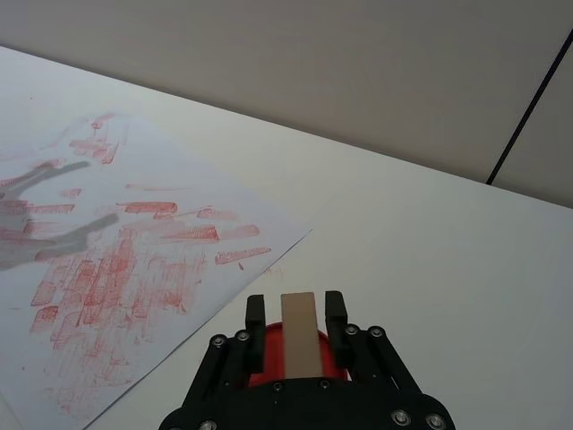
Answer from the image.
Query: I'd like to know how much farther pixel <51, 90> is than pixel <109, 167> from where the camera is. Give it in millimeters. A rough figure will do. Digits only.
Result: 94
